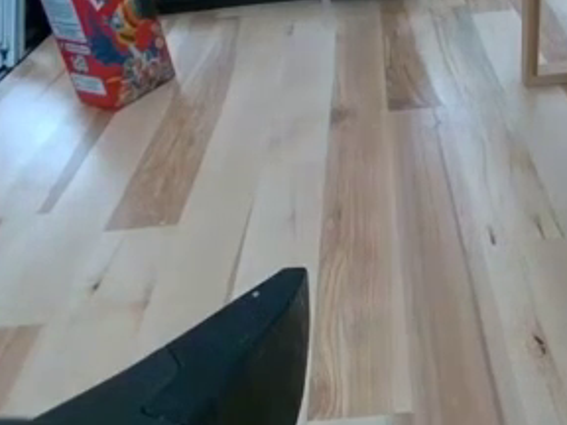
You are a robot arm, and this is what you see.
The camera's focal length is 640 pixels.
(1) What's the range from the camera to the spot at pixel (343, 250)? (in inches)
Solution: About 14.2 in
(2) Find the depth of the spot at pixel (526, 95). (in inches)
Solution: About 18.4 in
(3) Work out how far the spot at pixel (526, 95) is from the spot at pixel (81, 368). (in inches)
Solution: About 13.9 in
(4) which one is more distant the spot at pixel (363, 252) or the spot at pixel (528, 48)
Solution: The spot at pixel (528, 48)
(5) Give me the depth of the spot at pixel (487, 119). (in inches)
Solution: About 17.6 in
